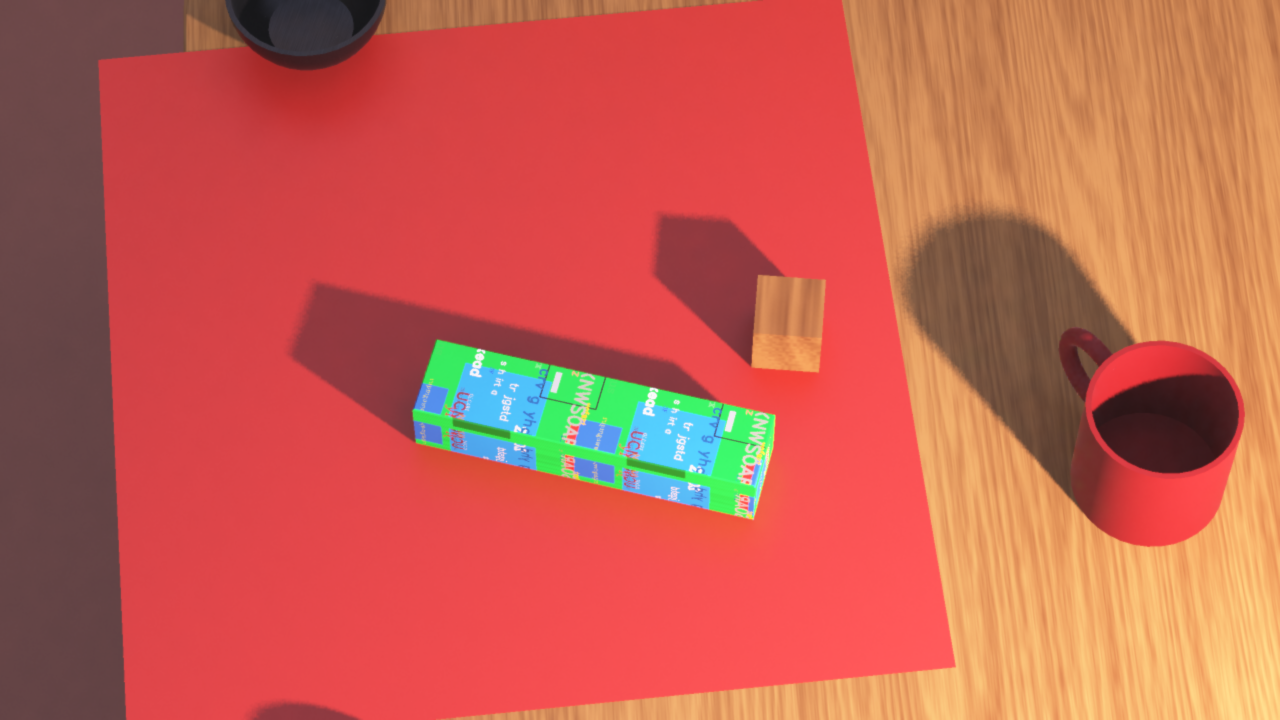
Estimate the true distance between the cube at [788, 323] and the surface at [1160, 390]. A rough figure will do.

about 0.2 meters

Between the mug at [1151, 437] and the box at [594, 428], what's the distance? A rough figure will do.

about 0.3 meters

Estimate how far from the lens the mug at [1151, 437] is. A rough figure will do.

about 1.9 meters

For this image, determine the depth of the surface at [609, 554]. A rough figure will do.

about 1.9 meters

How far is the surface at [370, 478] located from the surface at [1098, 625]? A rough figure will do.

about 0.4 meters

Please estimate how far the surface at [1211, 370] lies from the surface at [609, 554]. A rough figure will do.

about 0.3 meters

What is the distance between the camera and the box at [594, 428]? A rough figure will do.

about 1.9 meters

